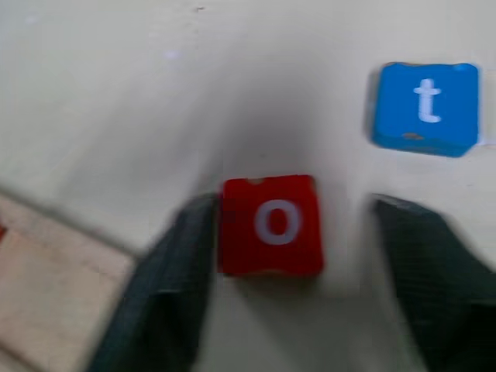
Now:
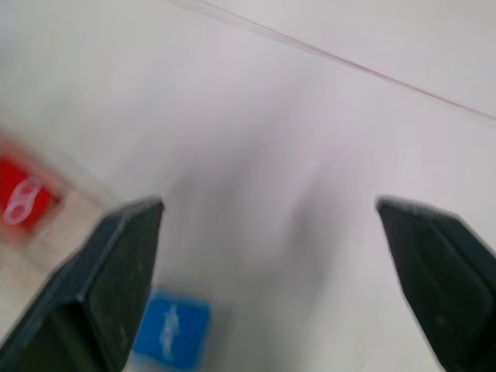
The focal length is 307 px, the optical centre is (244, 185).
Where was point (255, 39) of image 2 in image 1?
out of view
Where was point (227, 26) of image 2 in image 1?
out of view
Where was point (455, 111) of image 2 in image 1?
out of view
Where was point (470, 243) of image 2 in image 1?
on the gripper
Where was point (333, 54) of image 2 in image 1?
out of view
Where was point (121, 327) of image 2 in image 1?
on the gripper
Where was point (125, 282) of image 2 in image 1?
on the gripper
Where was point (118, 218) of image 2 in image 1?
on the gripper
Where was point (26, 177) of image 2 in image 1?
out of view
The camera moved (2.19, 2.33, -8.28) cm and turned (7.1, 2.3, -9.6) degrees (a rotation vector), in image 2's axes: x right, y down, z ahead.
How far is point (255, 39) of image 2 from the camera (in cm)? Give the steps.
Match in image 1: out of view, so can't triangulate
Depth ~ 23.7 cm
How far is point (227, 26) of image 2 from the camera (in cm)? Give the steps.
Match in image 1: out of view, so can't triangulate
Depth ~ 24.4 cm
